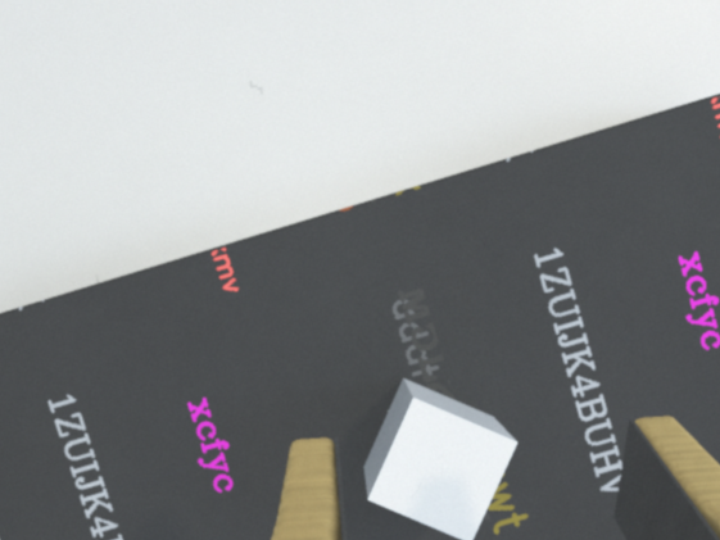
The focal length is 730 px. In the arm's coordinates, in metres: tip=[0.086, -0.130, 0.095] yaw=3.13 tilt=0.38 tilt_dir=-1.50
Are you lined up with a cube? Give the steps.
Cube: at (438, 461)
Where the gripper would land: (441, 416)
Error right in the image: about -0.002 m
Error up in the image: about -0.011 m
Image right, in the arm's axes = (cos(yaw), sin(yaw)) = (cos(3.13), sin(3.13)) = (-1.000, 0.012)
Image up, in the arm's axes = (-sin(yaw), cos(yaw)) = (-0.012, -1.000)
Move = error right * image right + error up * image up = -0.002 * (-1.000, 0.012) + (-0.011) * (-0.012, -1.000) = (0.002, 0.011) m
Target = tip + move = (0.086, -0.130) + (0.002, 0.011) = (0.088, -0.119) m
Length of the move = sqrt(0.002^2 + 0.011^2) = 0.011 m
Lined up (within 0.02 m)? 0.011 < 0.02, so yes
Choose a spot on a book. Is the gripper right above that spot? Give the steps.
Book: at (453, 302)
Where the gripper would land: (441, 416)
Error right in the image: about 0.008 m
Error up in the image: about 0.025 m
Image right, in the arm's axes = (cos(yaw), sin(yaw)) = (cos(3.13), sin(3.13)) = (-1.000, 0.012)
Image up, in the arm's axes = (-sin(yaw), cos(yaw)) = (-0.012, -1.000)
Move = error right * image right + error up * image up = 0.008 * (-1.000, 0.012) + 0.025 * (-0.012, -1.000) = (-0.008, -0.025) m
Target = tip + move = (0.086, -0.130) + (-0.008, -0.025) = (0.078, -0.155) m
Length of the move = sqrt((-0.008)^2 + (-0.025)^2) = 0.026 m
Lined up (within 0.02 m)? 0.026 >= 0.02, so no
